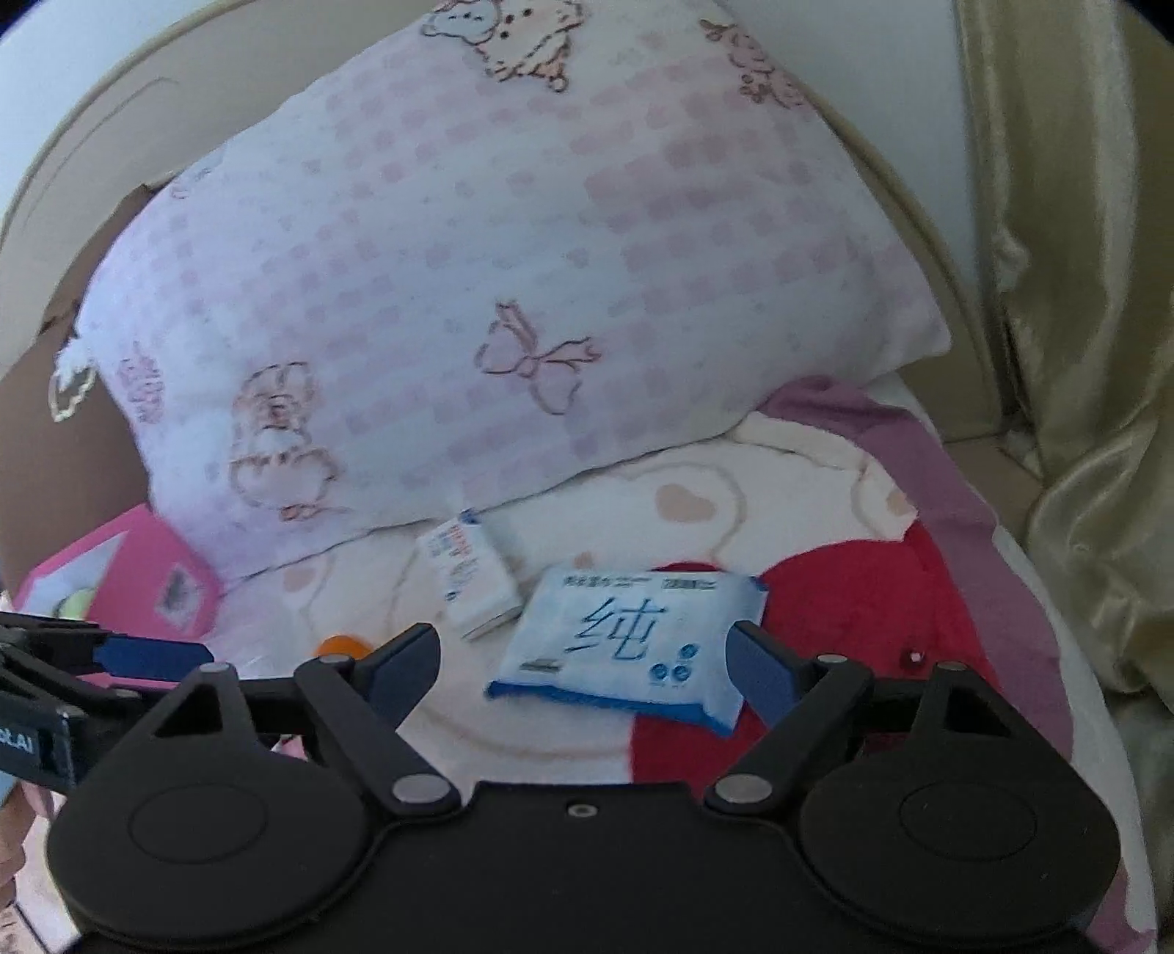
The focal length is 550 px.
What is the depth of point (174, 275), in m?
0.33
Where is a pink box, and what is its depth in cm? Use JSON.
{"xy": [133, 580], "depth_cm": 30.0}
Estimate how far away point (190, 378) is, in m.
0.35
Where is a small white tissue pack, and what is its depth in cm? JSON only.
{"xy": [470, 580], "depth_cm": 29.9}
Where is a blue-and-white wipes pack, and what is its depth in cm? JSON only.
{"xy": [632, 639], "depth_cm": 24.2}
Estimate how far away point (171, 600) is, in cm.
33.5
